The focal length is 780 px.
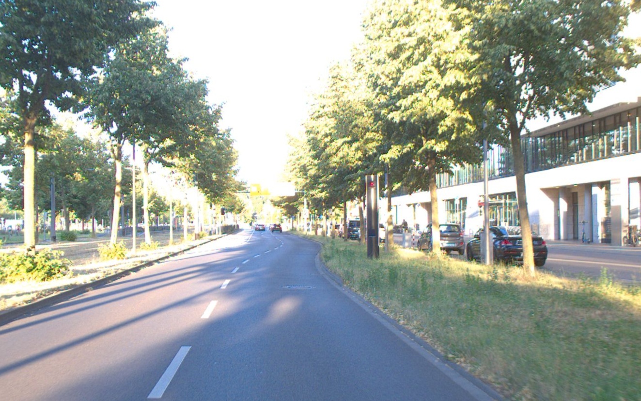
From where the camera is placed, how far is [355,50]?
38.2 metres

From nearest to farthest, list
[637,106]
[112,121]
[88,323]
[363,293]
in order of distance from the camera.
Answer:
[88,323] < [363,293] < [112,121] < [637,106]

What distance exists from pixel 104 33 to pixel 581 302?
13.6 metres

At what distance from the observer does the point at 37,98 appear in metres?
18.6

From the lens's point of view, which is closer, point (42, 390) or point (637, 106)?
point (42, 390)

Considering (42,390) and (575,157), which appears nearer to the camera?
(42,390)

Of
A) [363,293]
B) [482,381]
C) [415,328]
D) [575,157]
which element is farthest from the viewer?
[575,157]

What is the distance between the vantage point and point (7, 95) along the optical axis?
16766mm

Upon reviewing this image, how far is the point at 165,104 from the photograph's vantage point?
2756 cm

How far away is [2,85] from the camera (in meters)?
15.7

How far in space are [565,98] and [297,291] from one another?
7.98 m

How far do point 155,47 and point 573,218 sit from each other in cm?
3619

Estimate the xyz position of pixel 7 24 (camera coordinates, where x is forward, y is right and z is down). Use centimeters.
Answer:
(1575, -639, -344)

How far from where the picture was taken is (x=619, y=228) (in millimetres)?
41910

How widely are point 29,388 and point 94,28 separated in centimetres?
1109

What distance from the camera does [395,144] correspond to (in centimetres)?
2734

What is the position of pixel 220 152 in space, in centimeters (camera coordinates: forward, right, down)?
(5969, -764, -347)

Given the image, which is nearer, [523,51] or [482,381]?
[482,381]

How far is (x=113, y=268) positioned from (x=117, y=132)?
19.0 ft

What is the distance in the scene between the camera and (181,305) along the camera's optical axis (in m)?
15.2

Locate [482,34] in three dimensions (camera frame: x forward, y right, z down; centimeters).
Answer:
(1736, 352, -345)

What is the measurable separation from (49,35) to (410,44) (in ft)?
26.7

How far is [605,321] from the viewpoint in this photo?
1135cm
